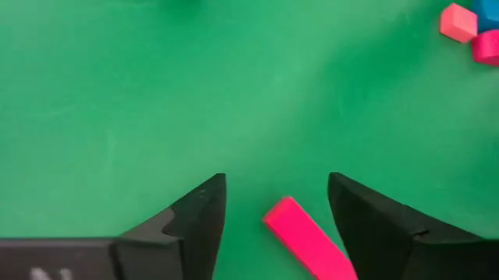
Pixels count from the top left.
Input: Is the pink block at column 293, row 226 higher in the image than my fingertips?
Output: No.
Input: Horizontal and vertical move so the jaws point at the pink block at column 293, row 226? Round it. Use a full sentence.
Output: Aligning the claw with the pink block at column 293, row 226 in the gripper's own frame takes 0.02 meters right and 0.06 meters down.
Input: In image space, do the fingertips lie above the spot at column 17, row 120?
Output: No.
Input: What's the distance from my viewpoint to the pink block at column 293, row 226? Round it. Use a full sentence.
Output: The pink block at column 293, row 226 appears at a camera distance of 0.18 meters.
